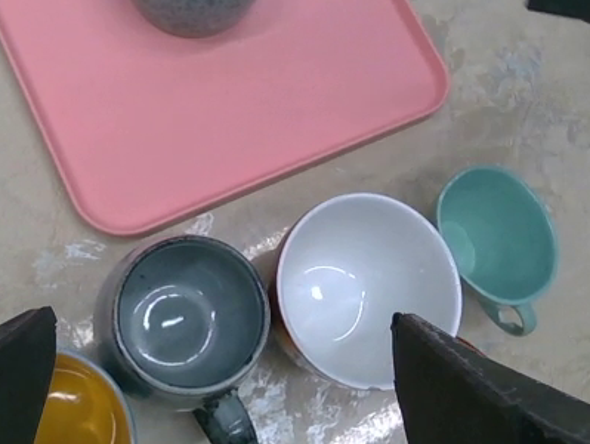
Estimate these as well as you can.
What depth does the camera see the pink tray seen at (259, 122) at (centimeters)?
~41.9 centimeters
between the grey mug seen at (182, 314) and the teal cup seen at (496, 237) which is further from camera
The teal cup
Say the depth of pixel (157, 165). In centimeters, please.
~38.6 centimeters
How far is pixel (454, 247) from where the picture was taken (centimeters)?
~43.8 centimeters
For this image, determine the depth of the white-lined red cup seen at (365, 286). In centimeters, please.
~39.3 centimeters
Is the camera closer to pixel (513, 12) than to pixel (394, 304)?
No
